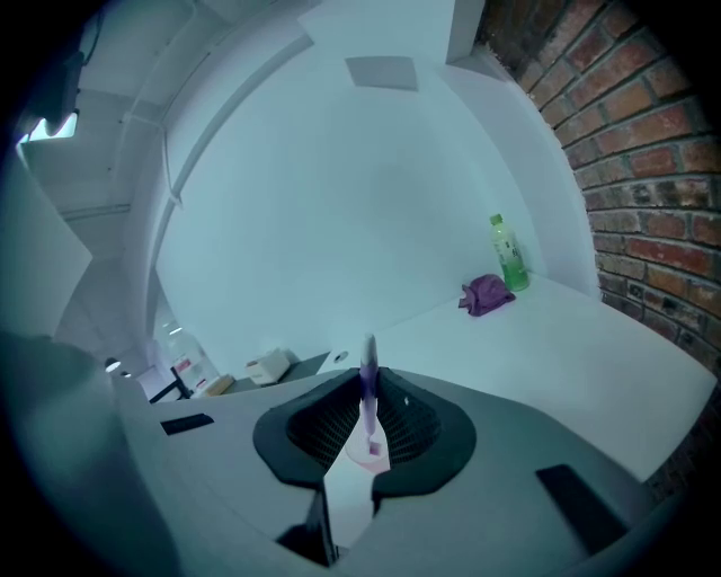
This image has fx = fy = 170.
- If you stretched a string from the toothbrush at (x=366, y=383) straight to point (x=443, y=201), how long would it be? (Unit: cm) Digits only.
= 53.3
- What's the range from the camera to point (x=468, y=251)? (Unit: cm) Digits only.
= 47.6
- Which of point (x=499, y=390) and the toothbrush at (x=366, y=383) is the camera farther from?
= point (x=499, y=390)
- How far is point (x=452, y=257) from where the picture was taken? (Unit: cm) Digits only.
= 49.2
- What's the distance from my viewpoint to point (x=443, y=201)? (Unit: cm) Digits only.
= 45.6
- Which of point (x=259, y=301) and point (x=500, y=180) is the camera farther from?
= point (x=259, y=301)
- Compute the norm of the vector from point (x=468, y=251) to point (x=500, y=180). (Unit: cm) Digits only.
= 22.4
- Camera distance of point (x=506, y=242)? (Unit: cm) Digits only.
= 33.0
